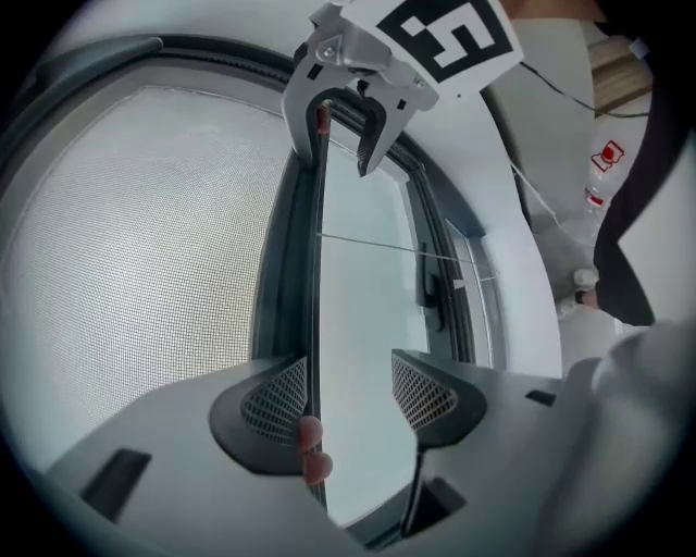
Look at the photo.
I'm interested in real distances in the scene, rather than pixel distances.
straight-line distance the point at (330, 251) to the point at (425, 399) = 20.7 centimetres
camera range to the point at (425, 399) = 6.2 centimetres
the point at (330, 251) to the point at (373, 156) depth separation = 8.9 centimetres
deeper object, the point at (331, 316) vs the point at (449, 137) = the point at (449, 137)
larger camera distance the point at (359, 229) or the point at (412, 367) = the point at (359, 229)
